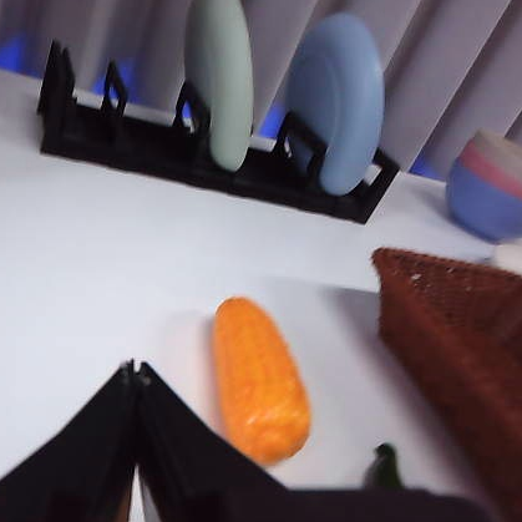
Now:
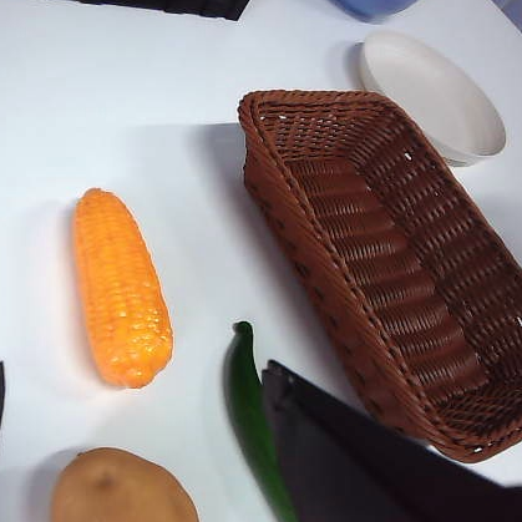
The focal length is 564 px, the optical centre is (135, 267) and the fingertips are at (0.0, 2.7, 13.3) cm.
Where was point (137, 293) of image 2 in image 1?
[275, 364]
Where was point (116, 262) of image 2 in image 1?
[255, 340]
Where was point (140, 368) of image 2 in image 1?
[277, 429]
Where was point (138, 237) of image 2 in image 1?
[277, 329]
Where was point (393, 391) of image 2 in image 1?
out of view
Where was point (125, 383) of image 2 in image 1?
[261, 453]
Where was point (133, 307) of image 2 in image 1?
[272, 374]
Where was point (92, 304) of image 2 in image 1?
[230, 375]
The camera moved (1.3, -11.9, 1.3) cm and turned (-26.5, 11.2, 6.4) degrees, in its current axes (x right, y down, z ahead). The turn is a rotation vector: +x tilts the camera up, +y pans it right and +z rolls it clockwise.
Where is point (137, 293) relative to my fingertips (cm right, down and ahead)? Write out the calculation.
In image 1: (275, 364)
Lens distortion: small
Corrected for the turn = (275, 364) rotated by (26.5, -11.2, -6.4) degrees = (158, 88)
Disparity in y = 88 - 293 = -205 px
Pixels from centre = 88 - 267 = -179 px
Depth = (focal length × move down - pixels from centre × move ahead) / disparity = (564 × (-11.9) - (-179) × 1.3) / (-205) = (-6711.6 - (-232.7)) / (-205) = -6478.9 / (-205) = 31.6 cm
Right of the camera = (x - centre x) × depth / focal length = (137 - 135) × 31.6 / 564 = 0.1 cm
Down from the camera = (y - centre y) × depth / focal length = (293 - 267) × 31.6 / 564 = 1.5 cm
From the fingertips = (right, down, depth) - fingertips = (0.1, 1.5, 31.6) - (0.0, 2.7, 13.3) = (0.1, -1.2, 18.3) cm
Between the fingers? no
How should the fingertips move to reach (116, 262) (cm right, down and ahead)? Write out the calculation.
In image 1: (255, 340)
Lens distortion: small
Corrected for the turn = (255, 340) rotated by (26.5, -11.2, -6.4) degrees = (137, 64)
Disparity in y = 64 - 262 = -198 px
Pixels from centre = 64 - 267 = -203 px
Depth = (focal length × move down - pixels from centre × move ahead) / disparity = (564 × (-11.9) - (-203) × 1.3) / (-198) = (-6711.6 - (-263.9)) / (-198) = -6447.7 / (-198) = 32.6 cm
Right of the camera = (x - centre x) × depth / focal length = (116 - 135) × 32.6 / 564 = -1.1 cm
Down from the camera = (y - centre y) × depth / focal length = (262 - 267) × 32.6 / 564 = -0.3 cm
From the fingertips = (right, down, depth) - fingertips = (-1.1, -0.3, 32.6) - (0.0, 2.7, 13.3) = (-1.1, -3.0, 19.3) cm
Between the fingers? no
